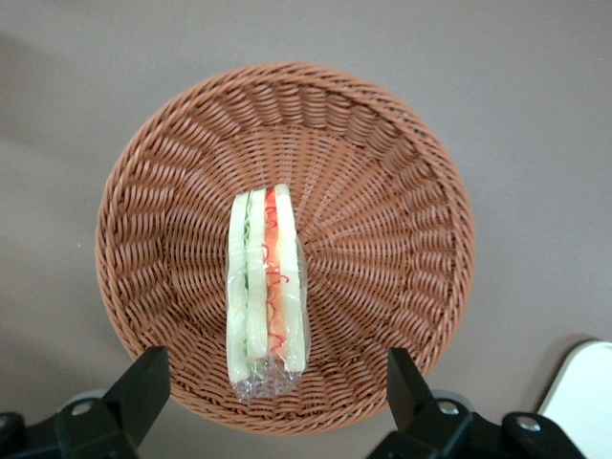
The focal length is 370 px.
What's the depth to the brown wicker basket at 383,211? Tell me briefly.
Estimated at 321 millimeters.
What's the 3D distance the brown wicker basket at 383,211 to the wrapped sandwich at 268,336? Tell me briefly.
Estimated: 152 millimeters.
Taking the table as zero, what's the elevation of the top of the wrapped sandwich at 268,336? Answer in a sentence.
It reaches 126 millimeters.
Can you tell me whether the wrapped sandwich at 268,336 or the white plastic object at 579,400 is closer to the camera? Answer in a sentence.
I'd say the wrapped sandwich.
